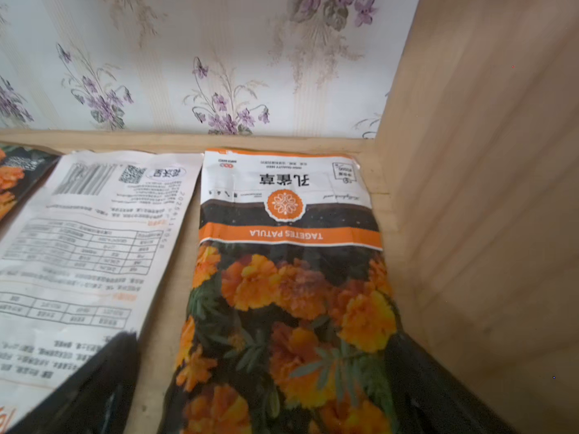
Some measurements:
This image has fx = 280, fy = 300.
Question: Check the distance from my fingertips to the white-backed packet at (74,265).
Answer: roughly 11.9cm

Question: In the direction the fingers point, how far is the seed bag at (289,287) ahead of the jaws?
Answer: roughly 4.0cm

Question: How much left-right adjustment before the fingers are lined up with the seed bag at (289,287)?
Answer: right by 1.6cm

